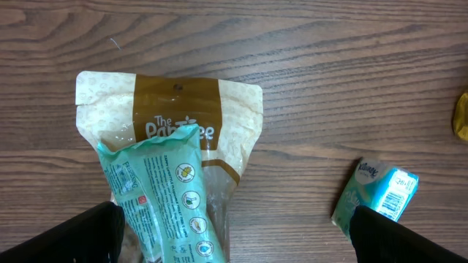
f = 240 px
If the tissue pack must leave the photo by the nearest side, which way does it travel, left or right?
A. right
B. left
A.
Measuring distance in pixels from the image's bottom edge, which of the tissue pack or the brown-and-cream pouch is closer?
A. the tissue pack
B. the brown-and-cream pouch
A.
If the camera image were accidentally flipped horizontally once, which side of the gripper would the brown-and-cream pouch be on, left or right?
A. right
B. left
A.
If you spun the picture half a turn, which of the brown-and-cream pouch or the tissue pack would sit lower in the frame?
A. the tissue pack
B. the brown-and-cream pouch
B.
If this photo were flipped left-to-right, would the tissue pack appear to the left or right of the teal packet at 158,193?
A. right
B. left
B.
